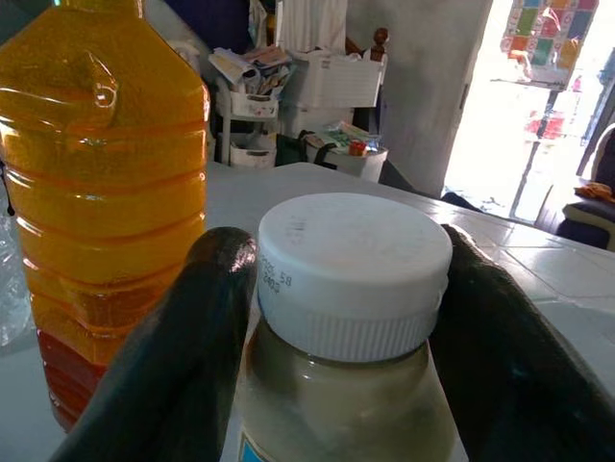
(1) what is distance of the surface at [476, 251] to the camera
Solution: Around 8.2 cm
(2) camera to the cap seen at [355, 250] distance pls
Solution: Around 6.9 cm
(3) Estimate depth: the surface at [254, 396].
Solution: Around 7.8 cm
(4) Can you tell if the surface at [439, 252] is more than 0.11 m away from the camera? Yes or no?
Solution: No
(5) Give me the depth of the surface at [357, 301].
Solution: Around 6.1 cm
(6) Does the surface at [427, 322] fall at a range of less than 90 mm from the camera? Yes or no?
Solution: Yes
